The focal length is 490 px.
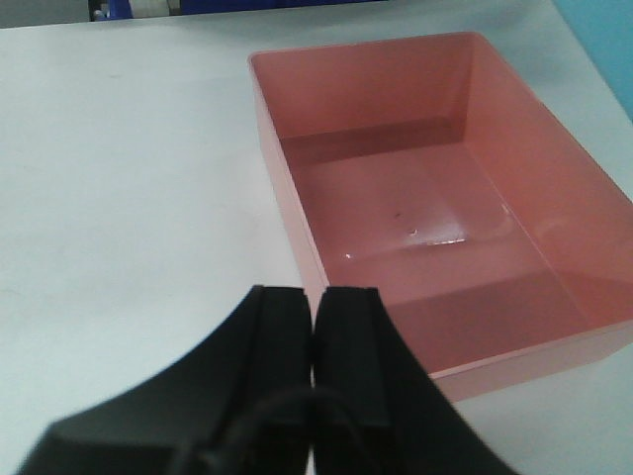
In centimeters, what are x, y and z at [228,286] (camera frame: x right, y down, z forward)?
(-6.3, 5.9, 40.7)

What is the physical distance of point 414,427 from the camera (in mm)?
66

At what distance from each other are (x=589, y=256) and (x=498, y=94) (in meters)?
0.169

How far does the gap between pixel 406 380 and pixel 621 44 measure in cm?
66.0

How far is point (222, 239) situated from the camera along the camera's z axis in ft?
1.432

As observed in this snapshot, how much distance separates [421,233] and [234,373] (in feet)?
1.279

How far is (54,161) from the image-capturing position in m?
0.481

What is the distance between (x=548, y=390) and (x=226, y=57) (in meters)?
0.481

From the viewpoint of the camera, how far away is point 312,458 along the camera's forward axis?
81 millimetres

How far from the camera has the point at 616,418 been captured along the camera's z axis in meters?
0.354

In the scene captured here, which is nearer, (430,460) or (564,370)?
(430,460)

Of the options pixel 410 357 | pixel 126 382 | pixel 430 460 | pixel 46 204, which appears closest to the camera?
pixel 430 460

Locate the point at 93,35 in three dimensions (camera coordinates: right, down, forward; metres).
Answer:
(-0.257, -0.220, 0.604)

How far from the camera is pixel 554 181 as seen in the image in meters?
0.412

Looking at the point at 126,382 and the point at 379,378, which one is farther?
the point at 126,382

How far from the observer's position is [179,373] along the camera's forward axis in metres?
0.075

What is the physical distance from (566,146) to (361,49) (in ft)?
0.642

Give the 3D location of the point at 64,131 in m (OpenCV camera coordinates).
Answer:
(-0.246, -0.087, 0.508)

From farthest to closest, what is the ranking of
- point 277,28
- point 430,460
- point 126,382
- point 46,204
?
1. point 277,28
2. point 46,204
3. point 126,382
4. point 430,460

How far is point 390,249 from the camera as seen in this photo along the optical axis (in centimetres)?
43.3

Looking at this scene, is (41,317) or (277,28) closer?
(41,317)

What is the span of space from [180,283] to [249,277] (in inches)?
2.24

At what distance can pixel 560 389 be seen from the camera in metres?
0.366
